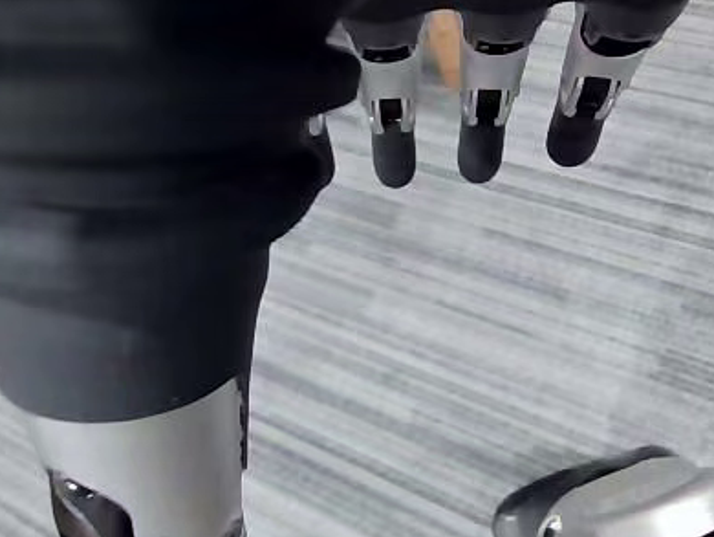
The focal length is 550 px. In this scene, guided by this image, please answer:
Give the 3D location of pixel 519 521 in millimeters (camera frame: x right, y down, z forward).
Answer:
(156, 243, 509)

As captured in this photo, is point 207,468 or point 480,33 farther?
point 480,33

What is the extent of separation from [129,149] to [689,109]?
675 mm

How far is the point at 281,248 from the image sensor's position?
27.28 inches

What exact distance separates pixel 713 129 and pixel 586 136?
0.517 meters

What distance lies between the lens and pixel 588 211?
58.5 centimetres

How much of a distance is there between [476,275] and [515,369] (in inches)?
4.36

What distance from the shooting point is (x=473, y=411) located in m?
0.567

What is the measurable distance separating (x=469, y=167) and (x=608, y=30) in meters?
0.091

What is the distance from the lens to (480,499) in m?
0.541

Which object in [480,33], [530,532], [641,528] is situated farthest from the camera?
[530,532]

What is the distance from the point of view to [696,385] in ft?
1.667

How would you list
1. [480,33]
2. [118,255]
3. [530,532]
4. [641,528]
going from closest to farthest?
1. [118,255]
2. [480,33]
3. [641,528]
4. [530,532]

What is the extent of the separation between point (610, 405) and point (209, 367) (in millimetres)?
551

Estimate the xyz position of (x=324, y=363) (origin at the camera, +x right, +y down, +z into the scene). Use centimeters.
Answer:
(-3.6, 11.0, 63.4)

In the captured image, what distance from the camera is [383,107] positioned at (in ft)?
0.536

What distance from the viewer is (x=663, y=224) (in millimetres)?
557

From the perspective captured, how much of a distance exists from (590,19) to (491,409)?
504mm

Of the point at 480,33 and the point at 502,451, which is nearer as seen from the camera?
the point at 480,33

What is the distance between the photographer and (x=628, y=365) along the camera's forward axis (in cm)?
53.1

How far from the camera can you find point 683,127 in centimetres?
57.9

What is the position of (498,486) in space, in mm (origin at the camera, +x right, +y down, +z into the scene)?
(144, 221, 540)
